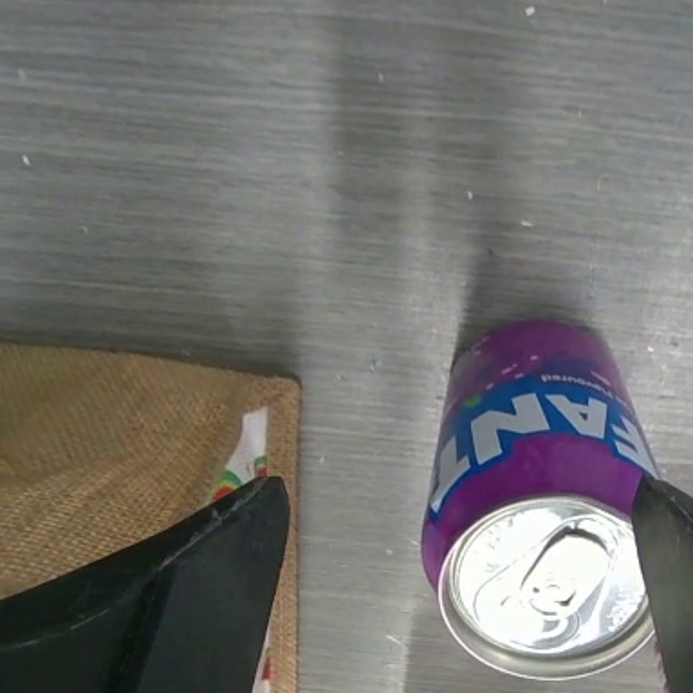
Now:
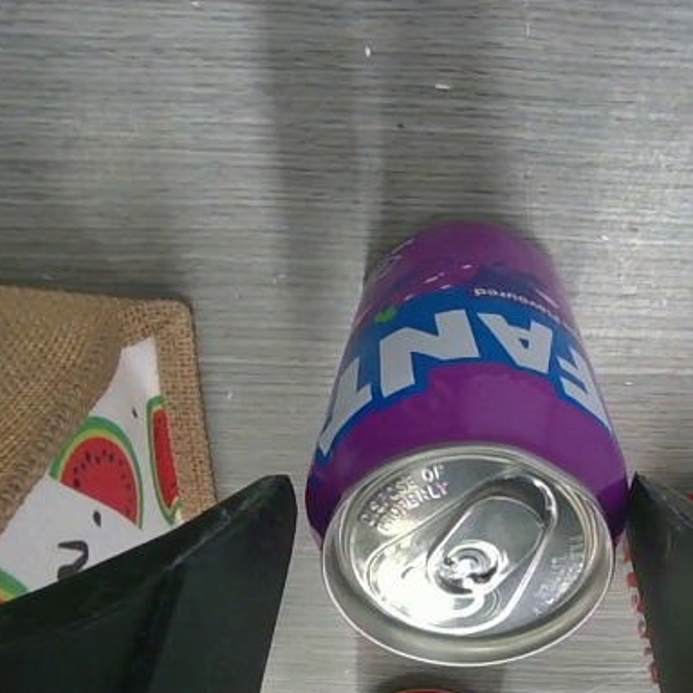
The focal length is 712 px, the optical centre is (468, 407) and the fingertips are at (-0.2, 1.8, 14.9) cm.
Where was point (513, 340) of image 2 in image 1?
[575, 414]
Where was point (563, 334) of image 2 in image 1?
[616, 406]
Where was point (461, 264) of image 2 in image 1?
[529, 356]
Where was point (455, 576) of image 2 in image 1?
[542, 602]
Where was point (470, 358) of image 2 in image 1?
[542, 430]
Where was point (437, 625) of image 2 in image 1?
[528, 645]
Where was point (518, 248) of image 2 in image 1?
[578, 339]
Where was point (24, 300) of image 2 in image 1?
[167, 370]
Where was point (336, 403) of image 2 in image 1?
[441, 470]
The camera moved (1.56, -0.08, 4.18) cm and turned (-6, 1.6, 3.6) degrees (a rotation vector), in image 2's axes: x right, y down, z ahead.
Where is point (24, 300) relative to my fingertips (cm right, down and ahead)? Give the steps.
Same point in image 1: (167, 370)
Lens distortion: small
Corrected for the turn = (167, 370) rotated by (6, -1.6, -3.6) degrees = (136, 314)
Parallax in x = 136 - 24 = 112 px
Pixels from centre = 136 - 468 = -332 px
Depth = (focal length * move right - pixels from centre * move ahead) / parallax = (712 * 1.56 - (-332) * 4.18) / 112 = (1110.72 - (-1387.76)) / 112 = 2498.48 / 112 = 22.3 cm
Right of the camera ~ -14.1 cm
Down from the camera ~ -3.4 cm
Offset = (right, down, depth) - fingertips = (-14.1, -3.4, 22.3) - (-0.2, 1.8, 14.9) = (-13.9, -5.2, 7.4) cm
Between the fingers? no
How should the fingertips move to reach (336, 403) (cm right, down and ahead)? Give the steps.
Same point in image 1: (441, 470)
Lens distortion: small
Corrected for the turn = (441, 470) rotated by (6, -1.6, -3.6) degrees = (423, 398)
Parallax in x = 423 - 336 = 87 px
Pixels from centre = 423 - 468 = -45 px
Depth = (focal length * move right - pixels from centre * move ahead) / parallax = (712 * 1.56 - (-45) * 4.18) / 87 = (1110.72 - (-188.1)) / 87 = 1298.82 / 87 = 14.9 cm
Right of the camera = (x - centre x) * depth / focal length = (336 - 468) * 14.9 / 712 = -2.8 cm
Down from the camera = (y - centre y) * depth / focal length = (403 - 407) * 14.9 / 712 = -0.1 cm
Offset = (right, down, depth) - fingertips = (-2.8, -0.1, 14.9) - (-0.2, 1.8, 14.9) = (-2.6, -1.9, 0.0) cm
Between the fingers? maybe
